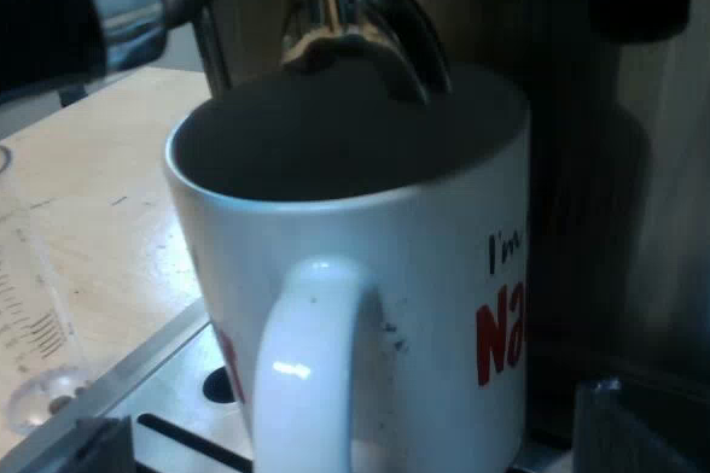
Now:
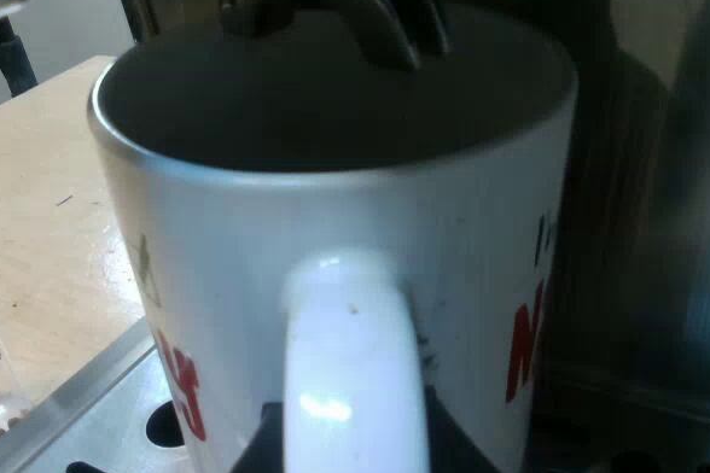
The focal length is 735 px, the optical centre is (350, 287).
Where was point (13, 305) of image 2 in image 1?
[76, 292]
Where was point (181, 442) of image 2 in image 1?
[232, 399]
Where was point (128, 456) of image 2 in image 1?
[187, 410]
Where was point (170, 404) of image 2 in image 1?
[223, 369]
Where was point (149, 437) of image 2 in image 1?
[205, 395]
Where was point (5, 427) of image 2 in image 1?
[72, 395]
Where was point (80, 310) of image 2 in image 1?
[135, 297]
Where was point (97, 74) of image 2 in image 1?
[146, 84]
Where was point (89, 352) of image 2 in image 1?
[144, 334]
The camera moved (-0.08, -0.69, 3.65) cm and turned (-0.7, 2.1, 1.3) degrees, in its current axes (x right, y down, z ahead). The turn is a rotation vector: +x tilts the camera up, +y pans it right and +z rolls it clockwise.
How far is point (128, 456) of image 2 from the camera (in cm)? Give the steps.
Same point in image 1: (187, 410)
Lens distortion: small
Corrected for the turn = (187, 410) rotated by (0.7, -2.1, -1.3) degrees = (162, 406)
Shift in y = 406 - 456 = -50 px
Pixels from centre = 406 - 287 = 119 px
Depth = (focal length * move down - pixels from centre * move ahead) / shift = (735 * (-0.69) - 119 * 3.65) / (-50) = (-507.15 - 434.35) / (-50) = -941.5 / (-50) = 18.8 cm
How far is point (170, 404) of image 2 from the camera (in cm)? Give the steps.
Same point in image 1: (223, 369)
Lens distortion: small
Corrected for the turn = (223, 369) rotated by (0.7, -2.1, -1.3) degrees = (197, 364)
Shift in y = 364 - 404 = -40 px
Pixels from centre = 364 - 287 = 77 px
Depth = (focal length * move down - pixels from centre * move ahead) / shift = (735 * (-0.69) - 77 * 3.65) / (-40) = (-507.15 - 281.05) / (-40) = -788.2 / (-40) = 19.7 cm
